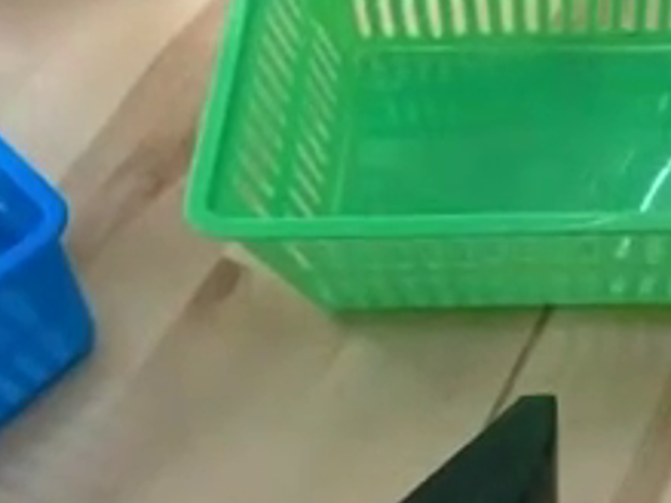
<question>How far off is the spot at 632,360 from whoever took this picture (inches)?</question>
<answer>Approx. 9.3 inches.</answer>
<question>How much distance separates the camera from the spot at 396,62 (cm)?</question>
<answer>Approx. 29.7 centimetres.</answer>
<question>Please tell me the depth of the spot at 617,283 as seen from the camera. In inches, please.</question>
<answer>Approx. 8.8 inches.</answer>
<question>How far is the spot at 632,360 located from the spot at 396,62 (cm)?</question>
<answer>Approx. 11.6 centimetres.</answer>
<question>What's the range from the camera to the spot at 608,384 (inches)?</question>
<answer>Approx. 9.2 inches.</answer>
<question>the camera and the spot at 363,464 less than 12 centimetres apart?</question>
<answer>Nope.</answer>
